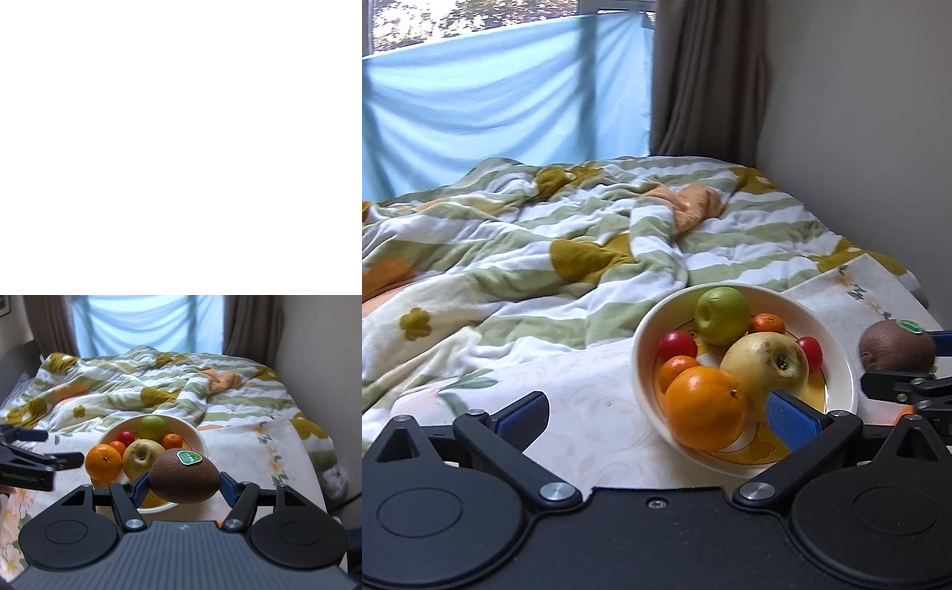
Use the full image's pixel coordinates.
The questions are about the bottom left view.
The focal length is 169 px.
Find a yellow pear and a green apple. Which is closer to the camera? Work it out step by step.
Yellow pear: pixel (141, 458), depth ≈ 22.3 cm
Green apple: pixel (152, 425), depth ≈ 28.4 cm
Depths: 22.3 < 28.4
Answer: yellow pear
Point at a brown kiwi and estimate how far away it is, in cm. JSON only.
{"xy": [184, 477], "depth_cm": 11.3}
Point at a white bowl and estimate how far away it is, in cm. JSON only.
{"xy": [199, 436], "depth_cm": 28.5}
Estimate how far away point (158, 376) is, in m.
0.889
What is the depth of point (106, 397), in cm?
68.1
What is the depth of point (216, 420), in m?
0.620
